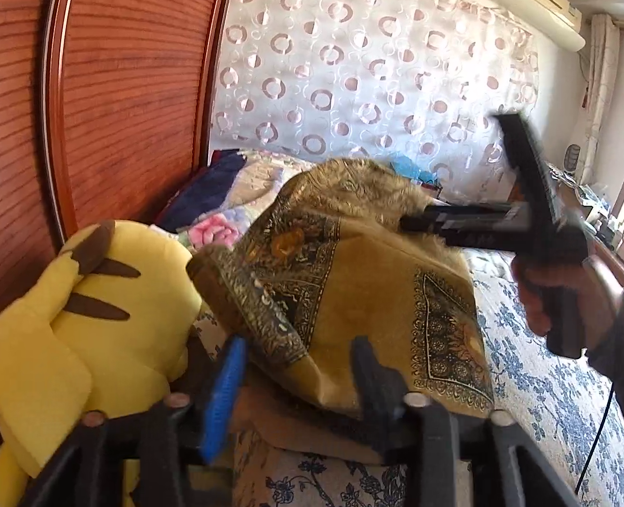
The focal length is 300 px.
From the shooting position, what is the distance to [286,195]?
278 millimetres

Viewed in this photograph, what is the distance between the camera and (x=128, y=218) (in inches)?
26.04

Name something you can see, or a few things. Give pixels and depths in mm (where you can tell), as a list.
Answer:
- mustard-gold patterned cloth (365, 295): 180 mm
- blue-flowered bedsheet (543, 406)
- yellow plush toy (81, 333): 239 mm
- wooden wardrobe (13, 116)

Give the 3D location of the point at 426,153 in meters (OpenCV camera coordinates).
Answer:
(0.785, -0.693, 1.848)

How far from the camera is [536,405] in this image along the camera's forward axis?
0.182m

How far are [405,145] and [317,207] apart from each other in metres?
1.833

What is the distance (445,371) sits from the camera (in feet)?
0.452

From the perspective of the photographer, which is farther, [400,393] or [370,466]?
[370,466]

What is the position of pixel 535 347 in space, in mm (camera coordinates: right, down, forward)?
(247, 99, 244)

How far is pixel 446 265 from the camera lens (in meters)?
0.235

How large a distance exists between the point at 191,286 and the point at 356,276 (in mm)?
274

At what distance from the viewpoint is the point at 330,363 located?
0.145 meters

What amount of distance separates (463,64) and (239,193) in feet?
5.713

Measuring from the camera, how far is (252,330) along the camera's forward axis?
11.6 centimetres

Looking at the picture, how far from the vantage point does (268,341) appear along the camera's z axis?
0.116 meters

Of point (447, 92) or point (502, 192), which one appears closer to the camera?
point (447, 92)

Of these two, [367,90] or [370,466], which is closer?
[370,466]

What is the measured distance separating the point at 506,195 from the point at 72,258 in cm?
247.6
